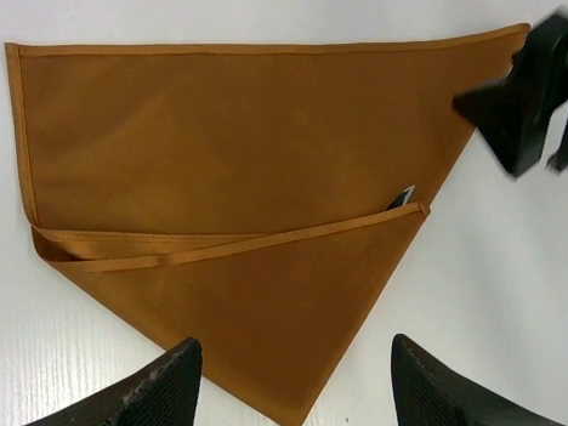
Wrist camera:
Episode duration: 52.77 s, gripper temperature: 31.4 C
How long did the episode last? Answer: The episode lasted 52.77 s.
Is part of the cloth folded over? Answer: Yes, it is.
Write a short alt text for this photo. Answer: A brown cloth, partly folded, lies on a white surface with black gripper parts at the edges of the view.
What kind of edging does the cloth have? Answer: The cloth has a narrow stitched hem in a slightly lighter shade running along its edges.
From the camera, how far is the napkin at column 242, row 147 in centimeters? Answer: 38.9 centimetres from the camera.
